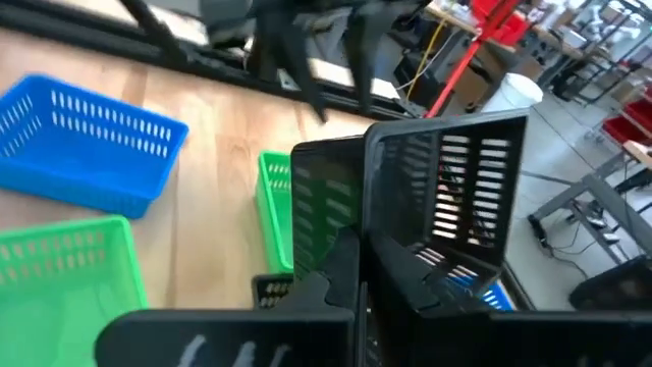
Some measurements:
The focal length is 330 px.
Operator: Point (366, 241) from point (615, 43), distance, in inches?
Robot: 234.2 in.
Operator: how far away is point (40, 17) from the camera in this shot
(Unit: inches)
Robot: 16.7 in.
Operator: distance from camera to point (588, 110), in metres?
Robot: 5.255 m.
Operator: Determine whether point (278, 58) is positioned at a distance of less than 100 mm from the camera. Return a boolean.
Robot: False
